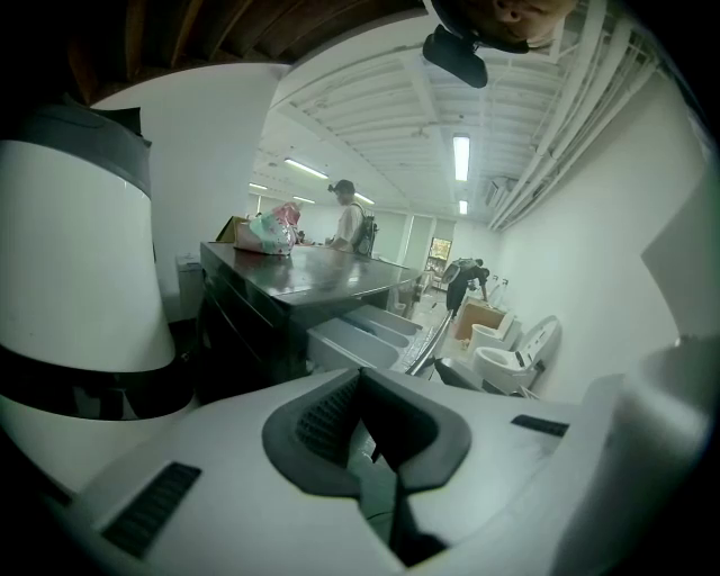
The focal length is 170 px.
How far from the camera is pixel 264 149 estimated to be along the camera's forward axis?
2828 mm

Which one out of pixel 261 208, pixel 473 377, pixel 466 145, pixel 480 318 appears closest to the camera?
pixel 473 377

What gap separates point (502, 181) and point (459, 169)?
1.167 meters

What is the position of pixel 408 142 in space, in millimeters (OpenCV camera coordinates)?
(801, -2277, 2191)

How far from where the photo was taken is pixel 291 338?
0.178m

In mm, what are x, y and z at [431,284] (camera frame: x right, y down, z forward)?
(2276, -28, 5092)

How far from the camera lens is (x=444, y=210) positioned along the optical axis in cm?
448.7

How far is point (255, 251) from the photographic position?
0.414 metres

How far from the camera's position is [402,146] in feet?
7.808

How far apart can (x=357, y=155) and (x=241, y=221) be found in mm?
3138

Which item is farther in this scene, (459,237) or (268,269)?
(459,237)

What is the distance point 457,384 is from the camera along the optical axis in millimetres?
164

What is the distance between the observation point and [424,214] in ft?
15.756

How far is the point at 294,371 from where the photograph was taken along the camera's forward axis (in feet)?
0.635

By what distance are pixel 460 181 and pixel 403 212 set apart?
2.163 metres

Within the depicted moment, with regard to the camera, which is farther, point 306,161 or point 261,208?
point 261,208

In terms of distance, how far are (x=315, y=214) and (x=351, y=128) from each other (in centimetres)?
286.5
